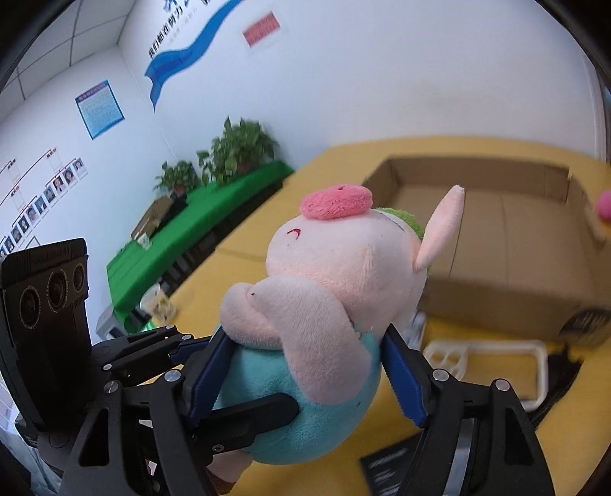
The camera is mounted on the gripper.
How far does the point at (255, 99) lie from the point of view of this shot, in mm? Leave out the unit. 1049
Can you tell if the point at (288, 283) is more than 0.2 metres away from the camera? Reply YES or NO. NO
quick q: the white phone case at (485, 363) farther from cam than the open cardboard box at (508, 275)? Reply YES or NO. NO
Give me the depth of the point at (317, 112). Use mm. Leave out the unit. 952
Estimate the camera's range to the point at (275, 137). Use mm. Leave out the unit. 1196
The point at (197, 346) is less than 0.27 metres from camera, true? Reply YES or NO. YES
